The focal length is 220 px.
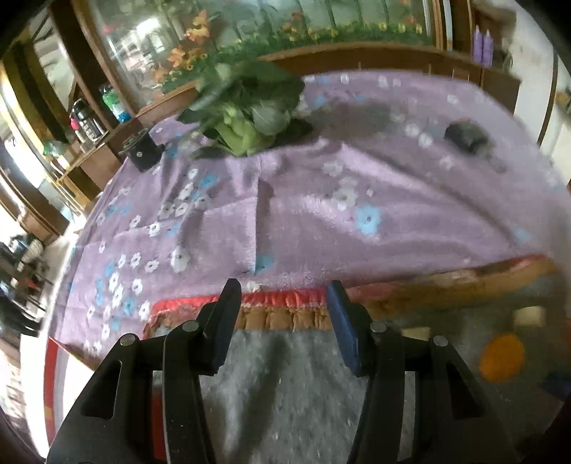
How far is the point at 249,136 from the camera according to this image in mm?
225

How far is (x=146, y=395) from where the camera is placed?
0.049 metres

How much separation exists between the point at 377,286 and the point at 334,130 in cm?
20.6

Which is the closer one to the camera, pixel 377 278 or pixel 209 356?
pixel 209 356

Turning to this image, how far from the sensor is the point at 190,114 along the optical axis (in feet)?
0.691

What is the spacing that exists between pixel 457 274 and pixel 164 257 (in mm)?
255

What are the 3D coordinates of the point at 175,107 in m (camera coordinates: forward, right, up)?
(0.978, -0.598, 0.699)

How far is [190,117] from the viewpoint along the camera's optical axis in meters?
0.218

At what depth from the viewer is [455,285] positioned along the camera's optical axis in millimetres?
110

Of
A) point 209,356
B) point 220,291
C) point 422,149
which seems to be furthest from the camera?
point 422,149

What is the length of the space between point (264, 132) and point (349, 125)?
0.390ft

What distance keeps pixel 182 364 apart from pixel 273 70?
259 millimetres

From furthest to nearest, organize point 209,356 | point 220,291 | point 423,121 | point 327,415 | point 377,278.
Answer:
point 423,121
point 220,291
point 377,278
point 327,415
point 209,356

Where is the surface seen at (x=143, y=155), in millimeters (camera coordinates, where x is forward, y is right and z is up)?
(319, -250, 140)

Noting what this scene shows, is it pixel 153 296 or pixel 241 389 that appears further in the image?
pixel 153 296

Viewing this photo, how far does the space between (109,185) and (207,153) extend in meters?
0.262

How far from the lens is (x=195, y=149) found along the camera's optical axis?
0.318m

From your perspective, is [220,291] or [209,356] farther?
[220,291]

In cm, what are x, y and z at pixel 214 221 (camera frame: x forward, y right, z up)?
(21.0, -6.8, 1.2)

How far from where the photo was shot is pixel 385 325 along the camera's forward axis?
0.075 m

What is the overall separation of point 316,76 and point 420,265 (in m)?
0.441

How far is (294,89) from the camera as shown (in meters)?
0.206

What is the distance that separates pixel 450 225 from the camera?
0.130 meters
